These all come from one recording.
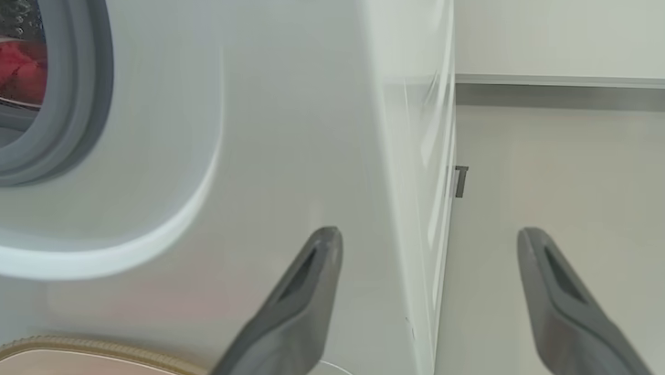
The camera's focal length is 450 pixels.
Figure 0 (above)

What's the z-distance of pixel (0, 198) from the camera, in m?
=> Roughly 0.344 metres.
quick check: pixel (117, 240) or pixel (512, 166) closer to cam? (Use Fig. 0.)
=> Pixel (117, 240).
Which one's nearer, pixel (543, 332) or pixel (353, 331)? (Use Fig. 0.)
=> Pixel (543, 332).
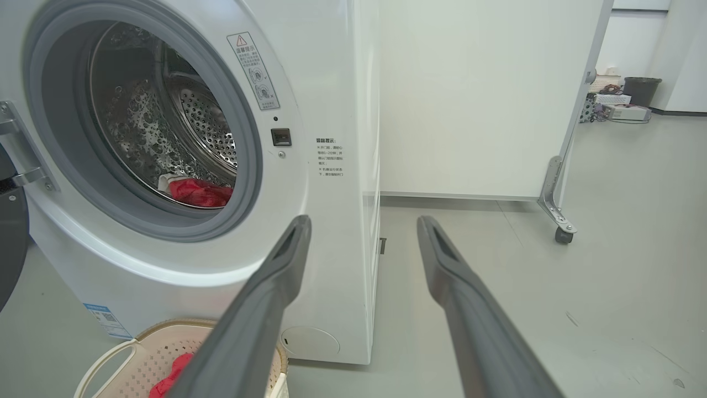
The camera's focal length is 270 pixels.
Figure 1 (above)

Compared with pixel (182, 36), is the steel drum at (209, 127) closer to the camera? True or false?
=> False.
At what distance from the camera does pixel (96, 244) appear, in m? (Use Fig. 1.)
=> Roughly 0.423 metres.
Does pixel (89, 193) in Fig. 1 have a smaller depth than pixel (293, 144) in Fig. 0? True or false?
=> False.
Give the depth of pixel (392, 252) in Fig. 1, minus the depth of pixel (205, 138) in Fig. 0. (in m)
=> 0.549 metres.
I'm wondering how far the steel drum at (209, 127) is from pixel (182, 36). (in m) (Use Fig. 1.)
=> Roughly 0.453 metres.
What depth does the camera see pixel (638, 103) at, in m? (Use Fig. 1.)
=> Roughly 2.042 metres.
